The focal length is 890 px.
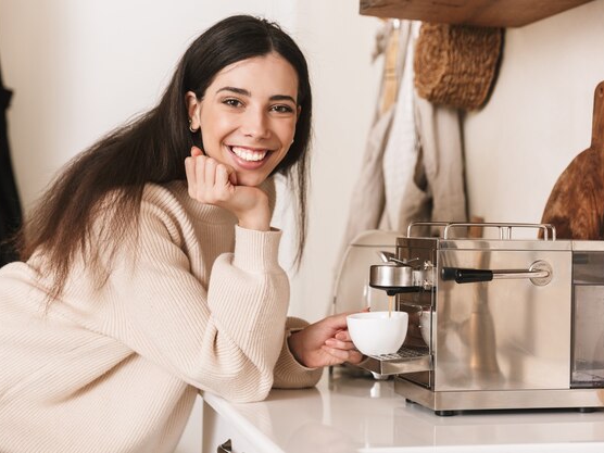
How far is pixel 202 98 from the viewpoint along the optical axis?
1.41m

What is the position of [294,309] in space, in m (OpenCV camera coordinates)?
(-0.02, 0.27, 2.91)

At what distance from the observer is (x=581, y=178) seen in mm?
1464

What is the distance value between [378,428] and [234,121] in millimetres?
516

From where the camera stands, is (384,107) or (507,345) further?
(384,107)

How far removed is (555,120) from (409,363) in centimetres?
64

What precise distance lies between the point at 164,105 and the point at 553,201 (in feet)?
2.24

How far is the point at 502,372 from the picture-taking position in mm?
1214

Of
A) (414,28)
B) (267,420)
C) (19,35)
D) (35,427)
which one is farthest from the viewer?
(19,35)

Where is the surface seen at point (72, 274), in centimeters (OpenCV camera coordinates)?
(-35, 7, 137)

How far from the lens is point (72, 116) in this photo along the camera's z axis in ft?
9.32

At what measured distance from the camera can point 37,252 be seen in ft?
4.77

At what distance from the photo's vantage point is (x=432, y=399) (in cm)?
120

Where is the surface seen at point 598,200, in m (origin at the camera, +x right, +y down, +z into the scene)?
(0.47, -0.04, 1.41)

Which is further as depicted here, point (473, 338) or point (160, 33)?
point (160, 33)

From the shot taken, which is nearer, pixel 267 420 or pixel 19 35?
pixel 267 420

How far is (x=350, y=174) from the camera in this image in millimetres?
2659

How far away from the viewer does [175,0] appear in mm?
2892

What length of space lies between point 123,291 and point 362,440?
447mm

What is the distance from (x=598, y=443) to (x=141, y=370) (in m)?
0.67

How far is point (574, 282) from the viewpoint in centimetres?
124

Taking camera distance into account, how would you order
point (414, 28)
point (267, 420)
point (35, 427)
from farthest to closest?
point (414, 28) → point (35, 427) → point (267, 420)

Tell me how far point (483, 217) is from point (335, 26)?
1.04 metres
